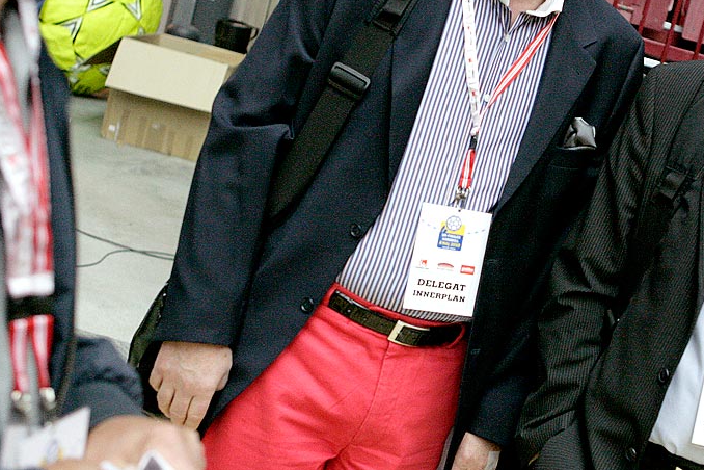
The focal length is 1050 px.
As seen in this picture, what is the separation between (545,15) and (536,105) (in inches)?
6.0

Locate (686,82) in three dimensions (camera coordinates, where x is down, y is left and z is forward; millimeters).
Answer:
(-236, -521, 1582)

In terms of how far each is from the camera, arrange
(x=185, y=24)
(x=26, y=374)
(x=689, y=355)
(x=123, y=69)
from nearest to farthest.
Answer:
(x=26, y=374) → (x=689, y=355) → (x=123, y=69) → (x=185, y=24)

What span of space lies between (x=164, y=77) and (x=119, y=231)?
1.68 meters

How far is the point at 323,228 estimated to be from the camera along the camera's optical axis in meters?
1.58

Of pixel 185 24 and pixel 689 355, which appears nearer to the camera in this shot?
pixel 689 355

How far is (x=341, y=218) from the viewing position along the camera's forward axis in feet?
5.18

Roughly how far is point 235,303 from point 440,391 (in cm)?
35

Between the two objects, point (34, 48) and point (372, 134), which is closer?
point (34, 48)

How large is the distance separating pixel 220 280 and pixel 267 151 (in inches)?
7.9

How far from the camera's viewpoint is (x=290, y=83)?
1.59 meters

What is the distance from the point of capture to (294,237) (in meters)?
1.58

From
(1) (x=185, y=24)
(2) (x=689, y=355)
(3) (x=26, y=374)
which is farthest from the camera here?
(1) (x=185, y=24)

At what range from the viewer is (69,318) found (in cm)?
98

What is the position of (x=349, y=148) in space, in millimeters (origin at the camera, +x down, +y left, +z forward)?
(-130, 3, 1578)

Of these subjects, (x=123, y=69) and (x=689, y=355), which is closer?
(x=689, y=355)

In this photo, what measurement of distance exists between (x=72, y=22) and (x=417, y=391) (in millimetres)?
5681

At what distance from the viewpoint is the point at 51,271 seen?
0.91 meters

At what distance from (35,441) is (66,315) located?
0.43 feet

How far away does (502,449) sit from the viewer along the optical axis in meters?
1.68

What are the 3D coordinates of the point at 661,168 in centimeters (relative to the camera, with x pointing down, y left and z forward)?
(-10, -46, 154)

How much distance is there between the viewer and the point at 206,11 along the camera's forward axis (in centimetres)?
1044

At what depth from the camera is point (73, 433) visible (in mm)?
954
